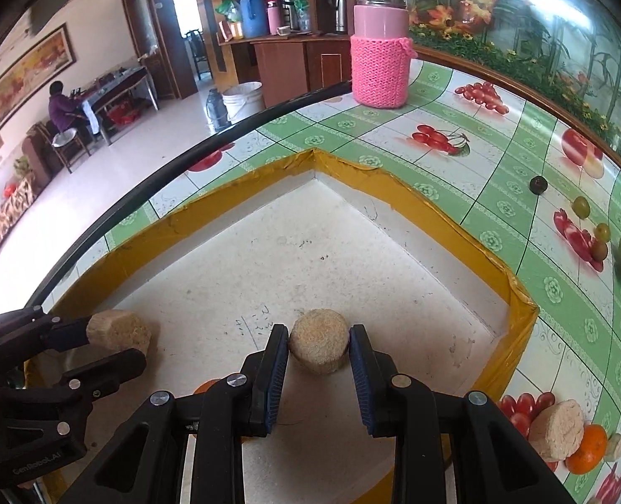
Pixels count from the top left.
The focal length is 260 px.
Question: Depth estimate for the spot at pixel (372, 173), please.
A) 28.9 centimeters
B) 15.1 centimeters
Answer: B

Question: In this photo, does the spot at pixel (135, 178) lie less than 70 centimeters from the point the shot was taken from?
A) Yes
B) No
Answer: B

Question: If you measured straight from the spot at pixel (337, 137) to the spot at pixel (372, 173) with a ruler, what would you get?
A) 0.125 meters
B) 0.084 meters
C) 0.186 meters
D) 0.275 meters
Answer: A

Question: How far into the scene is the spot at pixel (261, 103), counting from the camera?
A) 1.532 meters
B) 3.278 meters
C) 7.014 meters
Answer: A

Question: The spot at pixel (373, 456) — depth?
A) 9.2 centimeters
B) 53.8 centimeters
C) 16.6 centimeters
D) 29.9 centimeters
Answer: A

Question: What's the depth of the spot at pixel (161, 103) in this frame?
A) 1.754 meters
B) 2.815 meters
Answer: B

